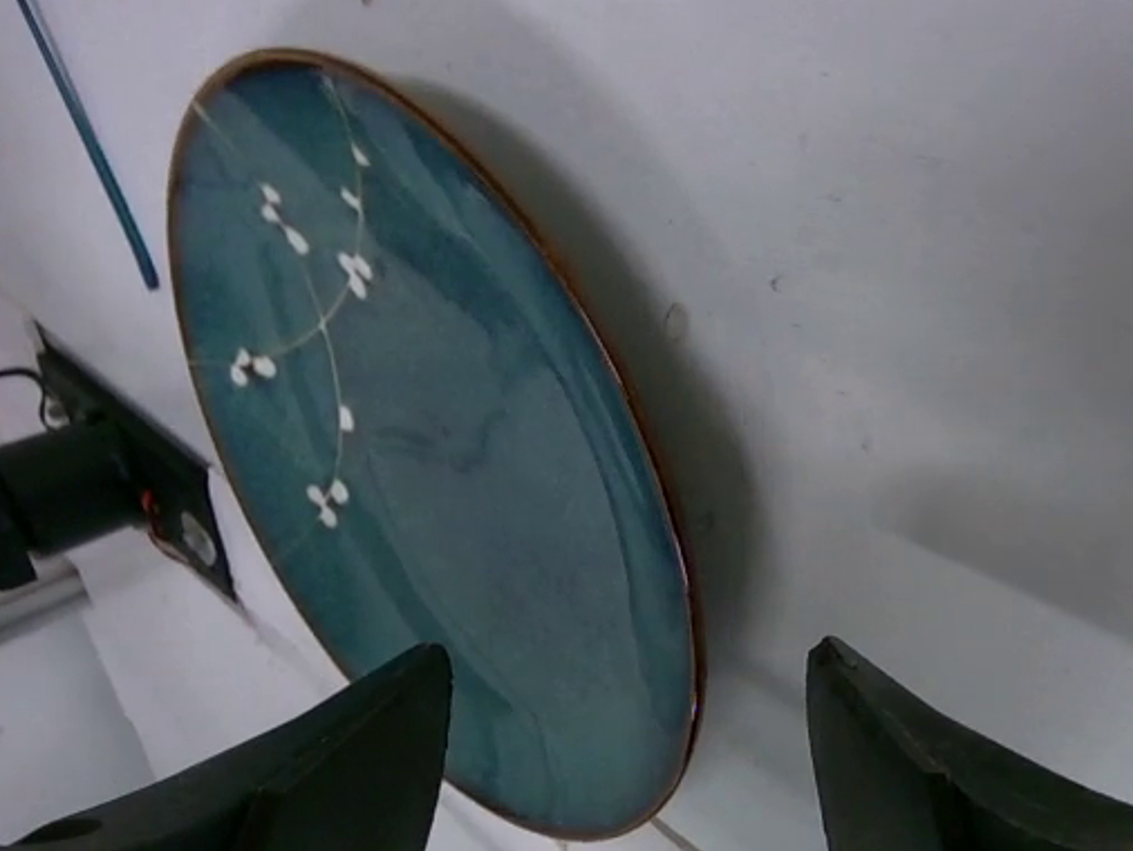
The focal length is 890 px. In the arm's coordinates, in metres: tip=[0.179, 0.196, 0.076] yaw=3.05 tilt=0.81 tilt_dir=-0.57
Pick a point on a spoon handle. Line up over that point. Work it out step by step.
Spoon handle: at (92, 142)
Spot straight below the gripper: (806, 535)
Gap right in the picture ~ -0.330 m
Gap up in the picture ~ 0.054 m
Picture right, in the arm's axes = (cos(yaw), sin(yaw)) = (cos(3.05), sin(3.05)) = (-0.996, 0.091)
Picture up, in the arm's axes = (-sin(yaw), cos(yaw)) = (-0.091, -0.996)
Move = gap right * picture right + gap up * picture up = -0.330 * (-0.996, 0.091) + 0.054 * (-0.091, -0.996) = (0.324, -0.084) m
Target = tip + move = (0.179, 0.196) + (0.324, -0.084) = (0.503, 0.112) m
Distance to move = sqrt(0.324**2 + (-0.084)**2) = 0.335 m
Lined up already (within 0.02 m)? 0.335 >= 0.02, so no
